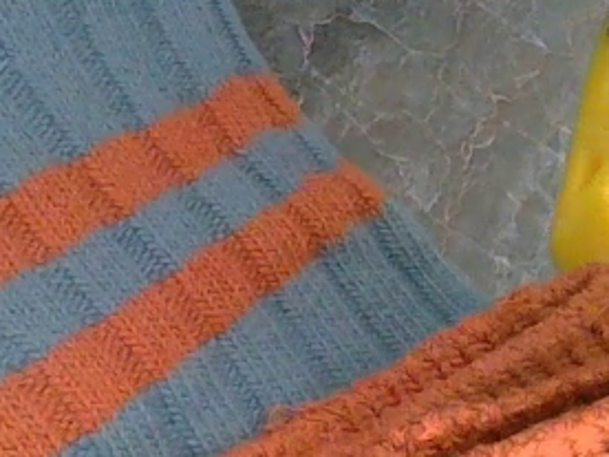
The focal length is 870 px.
what's the real distance the surface at (190, 224) to the surface at (303, 303)
Tell me briefly.
Around 1.9 centimetres, point to point.
Does the surface at (217, 290) lie beyond 30 centimetres of the camera? True or false?
False.
The surface at (51, 151) is how far from the camera? Tell me briefly.
It's 11.1 centimetres away.
